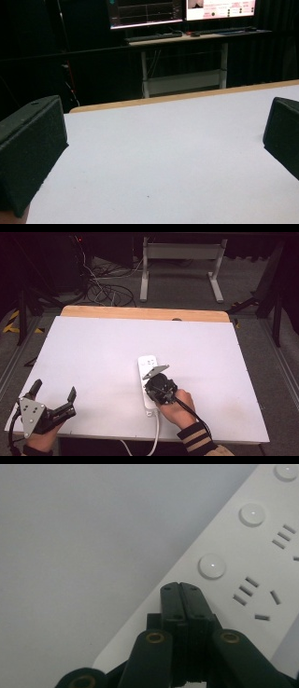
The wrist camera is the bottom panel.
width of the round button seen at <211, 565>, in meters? I'd say 0.015 meters.
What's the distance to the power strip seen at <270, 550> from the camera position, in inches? It's roughly 5.2 inches from the lens.
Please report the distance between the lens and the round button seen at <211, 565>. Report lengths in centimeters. Around 12.7 centimeters.
